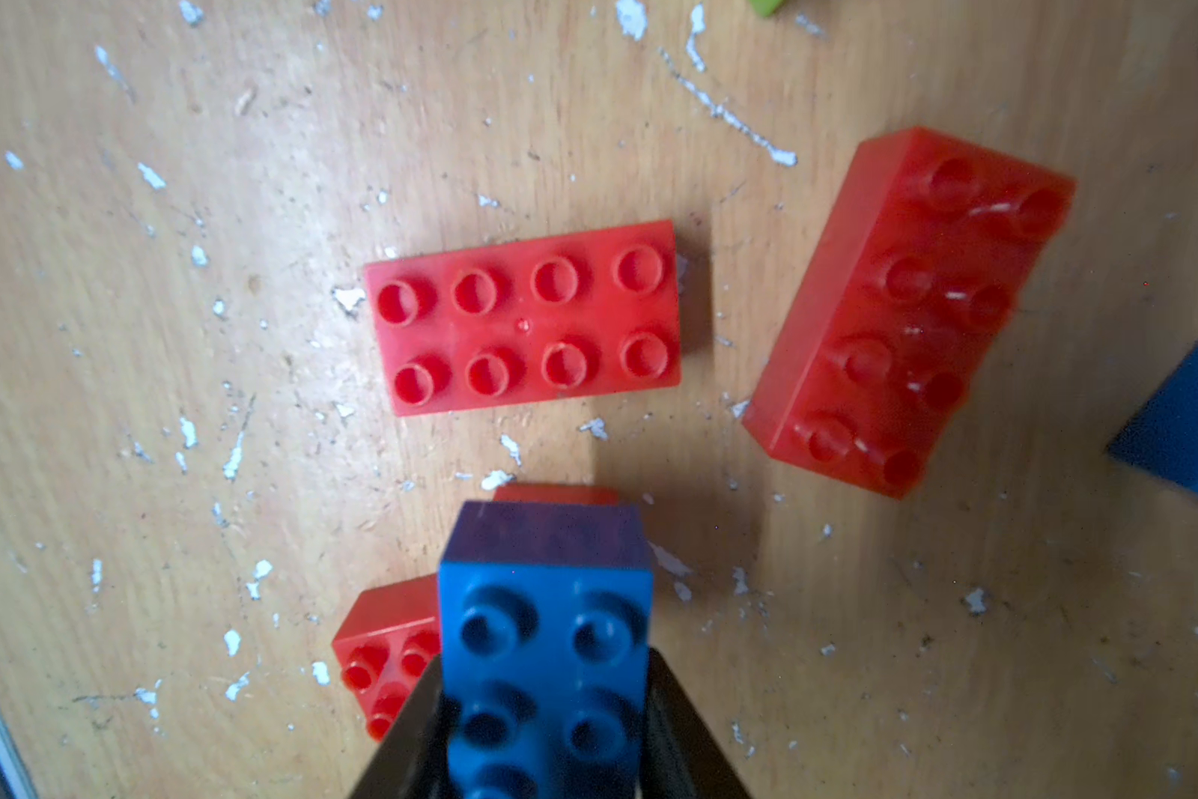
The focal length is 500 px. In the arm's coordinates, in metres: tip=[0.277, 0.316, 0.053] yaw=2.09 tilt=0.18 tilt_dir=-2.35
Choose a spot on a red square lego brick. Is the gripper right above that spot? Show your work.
Red square lego brick: at (949, 213)
Where the gripper would land: (534, 679)
Gap right in the picture ≈ 0.071 m
Gap up in the picture ≈ 0.078 m
Picture right, in the arm's axes = (cos(yaw), sin(yaw)) = (cos(2.09), sin(2.09)) = (-0.496, 0.868)
Picture up, in the arm's axes = (-sin(yaw), cos(yaw)) = (-0.868, -0.496)
Move = gap right × picture right + gap up × picture up = 0.071 × (-0.496, 0.868) + 0.078 × (-0.868, -0.496) = (-0.103, 0.023) m
Goal = tip + move = (0.277, 0.316) + (-0.103, 0.023) = (0.174, 0.339) m
Distance to move = √((-0.103)² + 0.023²) = 0.106 m
Lined up (within 0.02 m)? 0.106 ≥ 0.02, so no
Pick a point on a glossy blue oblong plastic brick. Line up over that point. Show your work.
Glossy blue oblong plastic brick: at (545, 575)
Where the gripper would land: (534, 679)
Gap right in the picture ≈ 0.001 m
Gap up in the picture ≈ 0.030 m
Picture right, in the arm's axes = (cos(yaw), sin(yaw)) = (cos(2.09), sin(2.09)) = (-0.496, 0.868)
Picture up, in the arm's axes = (-sin(yaw), cos(yaw)) = (-0.868, -0.496)
Move = gap right × picture right + gap up × picture up = 0.001 × (-0.496, 0.868) + 0.030 × (-0.868, -0.496) = (-0.027, -0.014) m
Goal = tip + move = (0.277, 0.316) + (-0.027, -0.014) = (0.250, 0.302) m
Distance to move = √((-0.027)² + (-0.014)²) = 0.030 m
Lined up before moving (within 0.02 m)? 0.030 ≥ 0.02, so no
